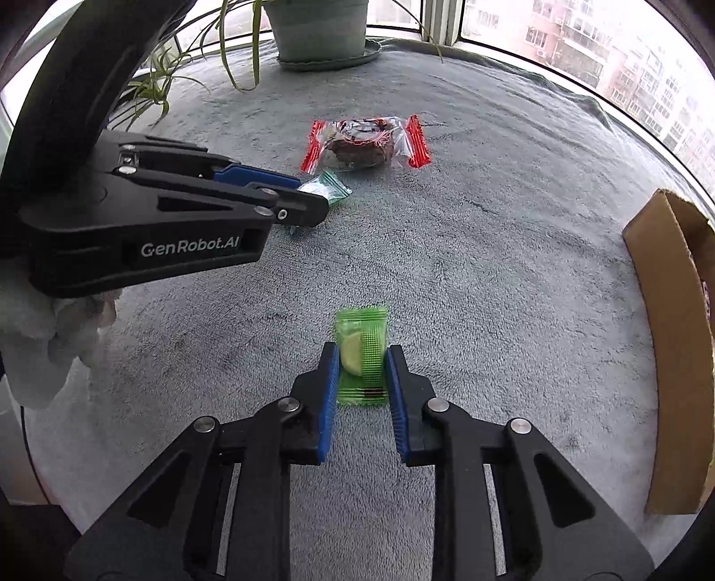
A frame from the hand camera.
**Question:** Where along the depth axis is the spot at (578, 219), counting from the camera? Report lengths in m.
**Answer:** roughly 0.163 m

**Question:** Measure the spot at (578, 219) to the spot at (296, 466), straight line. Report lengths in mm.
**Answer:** roughly 252 mm

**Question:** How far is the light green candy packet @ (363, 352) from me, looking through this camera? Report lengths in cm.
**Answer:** roughly 11.8 cm

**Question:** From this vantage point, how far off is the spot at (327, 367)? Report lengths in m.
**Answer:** roughly 0.097 m

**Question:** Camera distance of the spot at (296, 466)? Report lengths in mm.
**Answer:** roughly 106 mm

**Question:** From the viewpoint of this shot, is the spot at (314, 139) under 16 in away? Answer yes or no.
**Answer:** yes

